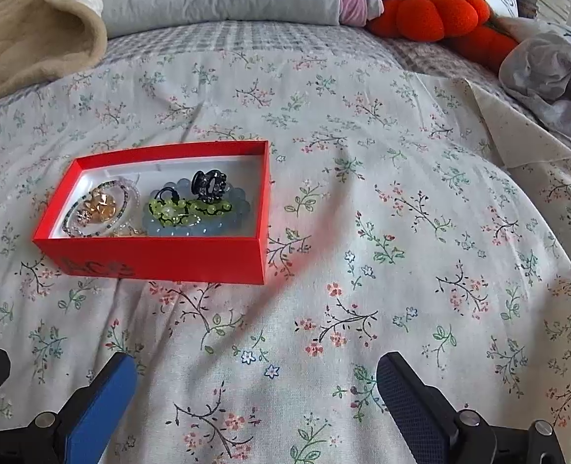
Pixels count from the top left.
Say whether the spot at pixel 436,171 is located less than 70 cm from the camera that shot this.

yep

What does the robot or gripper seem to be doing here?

Perhaps sorting or picking up jewelry

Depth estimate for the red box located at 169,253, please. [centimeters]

The depth of the red box located at 169,253 is 18.4 cm.

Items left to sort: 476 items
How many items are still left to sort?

476 items

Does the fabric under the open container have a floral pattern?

Yes, it does

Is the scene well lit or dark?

Well lit, with soft, even light

